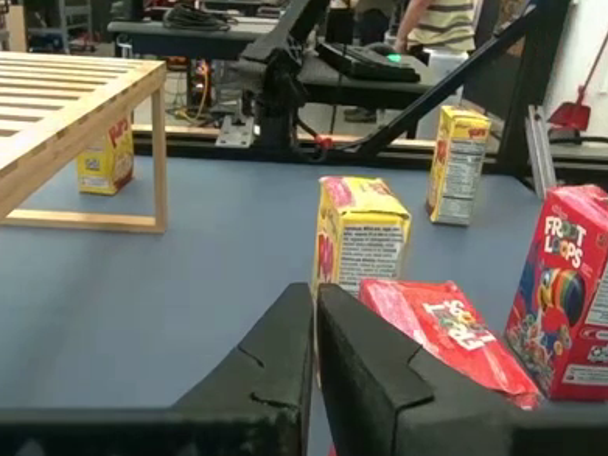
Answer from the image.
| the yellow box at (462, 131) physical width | 55 mm |
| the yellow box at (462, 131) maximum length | 127 mm |
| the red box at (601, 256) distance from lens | 288 mm |
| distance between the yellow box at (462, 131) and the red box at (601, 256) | 270 mm |
